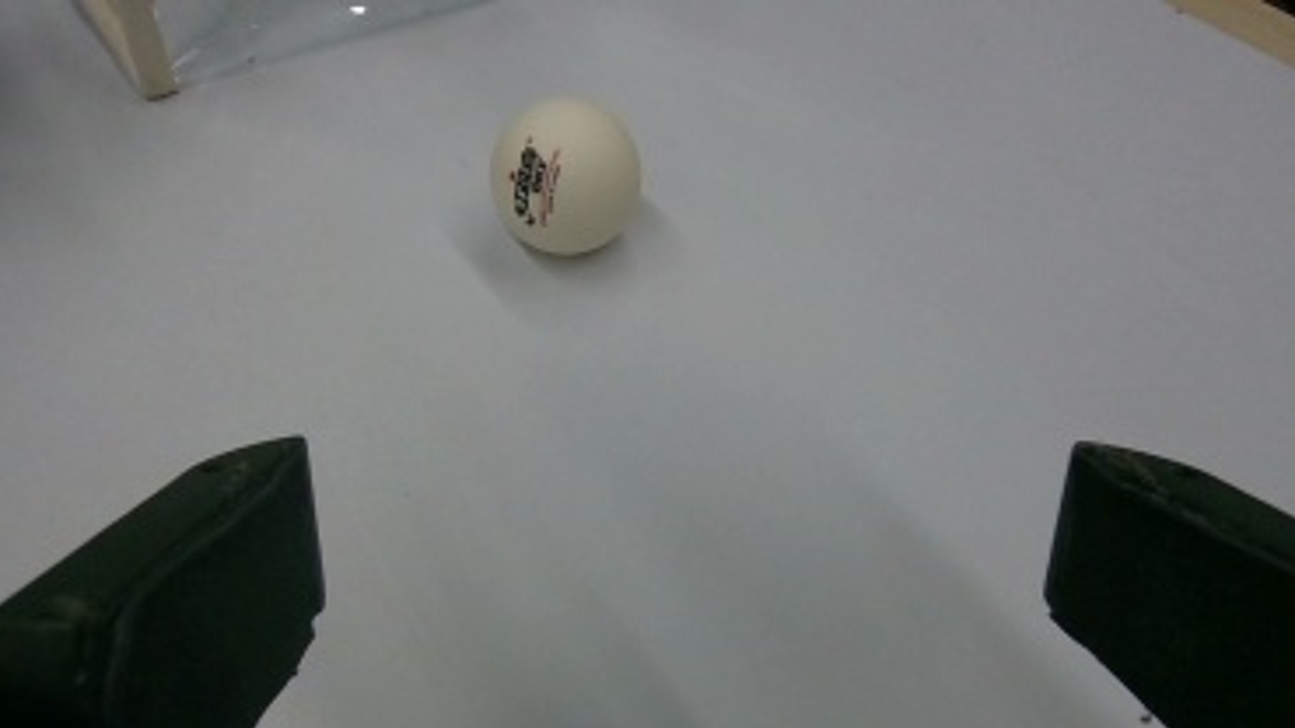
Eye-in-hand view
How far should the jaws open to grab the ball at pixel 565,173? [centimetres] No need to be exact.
4
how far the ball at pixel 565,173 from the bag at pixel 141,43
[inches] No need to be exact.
6
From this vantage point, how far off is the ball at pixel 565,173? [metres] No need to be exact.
0.18
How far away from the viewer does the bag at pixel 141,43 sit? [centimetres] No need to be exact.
22
